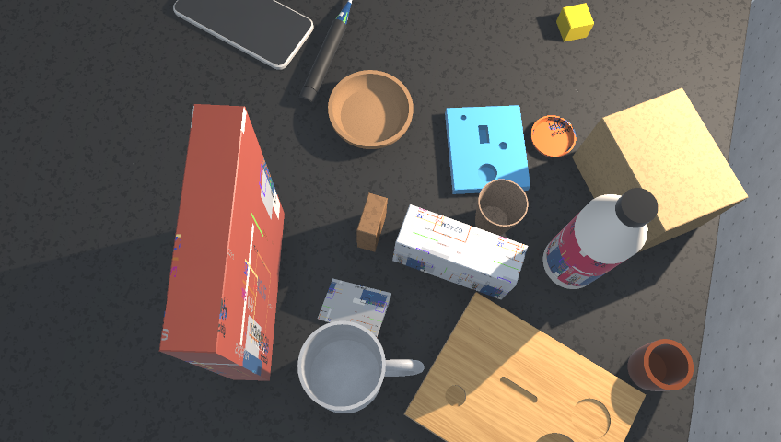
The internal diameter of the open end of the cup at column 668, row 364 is 0.038 m.
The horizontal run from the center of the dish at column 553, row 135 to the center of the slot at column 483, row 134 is 0.080 m.
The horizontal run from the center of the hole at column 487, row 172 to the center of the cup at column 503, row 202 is 0.052 m.
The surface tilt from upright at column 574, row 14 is 90°.
